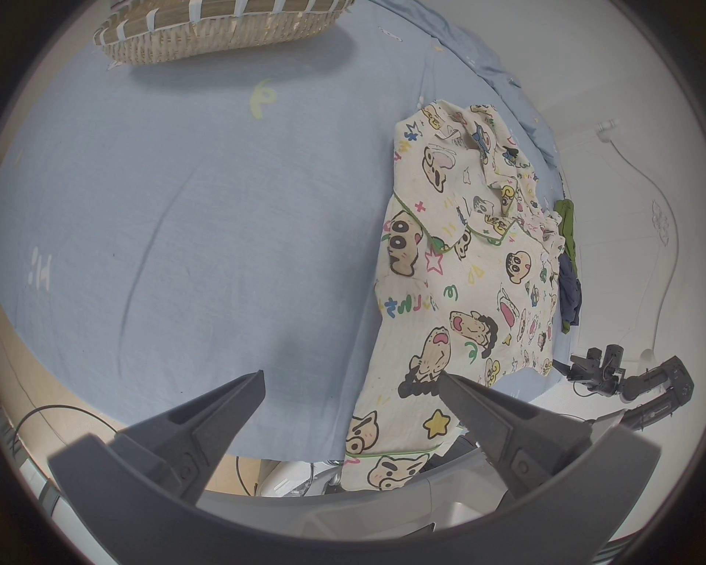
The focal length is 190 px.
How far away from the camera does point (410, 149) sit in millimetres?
133

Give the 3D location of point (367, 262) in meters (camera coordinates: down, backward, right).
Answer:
(-0.015, -0.136, 0.010)

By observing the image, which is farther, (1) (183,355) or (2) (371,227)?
(2) (371,227)

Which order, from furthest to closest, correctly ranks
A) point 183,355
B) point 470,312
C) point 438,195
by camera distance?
1. point 470,312
2. point 438,195
3. point 183,355

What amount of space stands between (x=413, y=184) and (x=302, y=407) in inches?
6.97

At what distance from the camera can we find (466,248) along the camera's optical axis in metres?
0.183

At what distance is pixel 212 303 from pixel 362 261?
9.9 cm

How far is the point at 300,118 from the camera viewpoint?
11.9cm

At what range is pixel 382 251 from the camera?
0.414ft

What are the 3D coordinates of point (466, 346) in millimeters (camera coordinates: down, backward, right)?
(54, -146, 98)

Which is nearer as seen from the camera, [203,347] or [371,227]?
[203,347]

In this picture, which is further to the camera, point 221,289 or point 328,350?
point 328,350

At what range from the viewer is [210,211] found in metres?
0.095

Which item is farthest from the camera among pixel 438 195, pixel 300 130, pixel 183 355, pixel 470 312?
pixel 470 312

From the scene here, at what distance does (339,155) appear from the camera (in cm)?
13.1

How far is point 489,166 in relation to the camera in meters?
0.208

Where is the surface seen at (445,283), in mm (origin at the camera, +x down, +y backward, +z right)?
(0, -167, 86)

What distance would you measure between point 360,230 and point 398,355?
0.090 m

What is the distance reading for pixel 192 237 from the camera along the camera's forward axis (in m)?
0.090

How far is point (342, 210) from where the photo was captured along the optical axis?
130mm

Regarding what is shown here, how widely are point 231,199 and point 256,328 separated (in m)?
0.080

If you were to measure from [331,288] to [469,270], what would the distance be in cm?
14.8

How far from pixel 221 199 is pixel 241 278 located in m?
0.051
